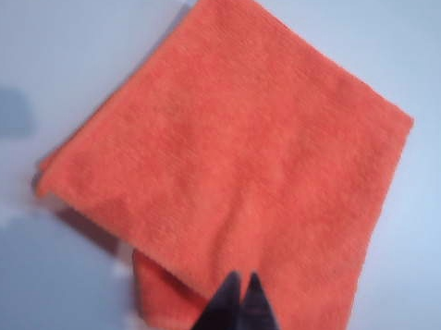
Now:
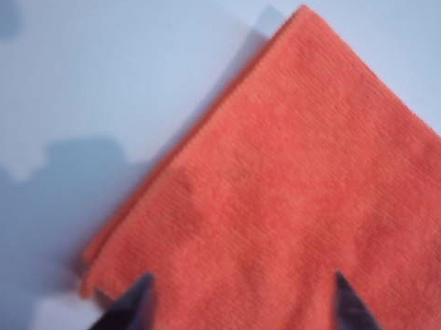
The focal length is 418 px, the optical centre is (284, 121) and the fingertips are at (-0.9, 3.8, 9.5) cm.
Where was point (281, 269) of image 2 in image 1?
[214, 183]
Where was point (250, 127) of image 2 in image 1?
[180, 73]
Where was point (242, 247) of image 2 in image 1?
[178, 166]
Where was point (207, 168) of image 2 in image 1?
[144, 104]
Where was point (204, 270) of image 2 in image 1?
[145, 183]
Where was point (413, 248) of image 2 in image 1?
[335, 166]
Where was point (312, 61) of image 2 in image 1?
[230, 18]
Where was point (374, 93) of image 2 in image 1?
[288, 42]
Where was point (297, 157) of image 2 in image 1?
[224, 96]
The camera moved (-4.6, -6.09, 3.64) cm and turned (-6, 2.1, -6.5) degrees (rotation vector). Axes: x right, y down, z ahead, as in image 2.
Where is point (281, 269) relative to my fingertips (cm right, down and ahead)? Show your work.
Match in image 1: (214, 183)
Lens distortion: small
Corrected for the turn = (214, 183) rotated by (6, -2.1, 6.5) degrees = (195, 130)
Disparity in y = 130 - 269 = -139 px
Pixels from centre = 130 - 121 = 9 px
Depth = (focal length × move down - pixels from centre × move ahead) / disparity = (418 × (-6.09) - 9 × 3.64) / (-139) = (-2545.62 - 32.76) / (-139) = -2578.38 / (-139) = 18.5 cm
Right of the camera = (x - centre x) × depth / focal length = (281 - 284) × 18.5 / 418 = -0.1 cm
Down from the camera = (y - centre y) × depth / focal length = (269 - 121) × 18.5 / 418 = 6.6 cm
Offset = (right, down, depth) - fingertips = (-0.1, 6.6, 18.5) - (-0.9, 3.8, 9.5) = (0.8, 2.8, 9.0) cm
Between the fingers? no
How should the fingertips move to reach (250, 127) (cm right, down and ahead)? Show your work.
Match in image 1: (180, 73)
Lens distortion: small
Corrected for the turn = (180, 73) rotated by (6, -2.1, 6.5) degrees = (170, 15)
Disparity in y = 15 - 127 = -112 px
Pixels from centre = 15 - 121 = -106 px
Depth = (focal length × move down - pixels from centre × move ahead) / disparity = (418 × (-6.09) - (-106) × 3.64) / (-112) = (-2545.62 - (-385.84)) / (-112) = -2159.78 / (-112) = 19.3 cm
Right of the camera = (x - centre x) × depth / focal length = (250 - 284) × 19.3 / 418 = -1.6 cm
Down from the camera = (y - centre y) × depth / focal length = (127 - 121) × 19.3 / 418 = 0.3 cm
Offset = (right, down, depth) - fingertips = (-1.6, 0.3, 19.3) - (-0.9, 3.8, 9.5) = (-0.7, -3.5, 9.8) cm
Between the fingers? no
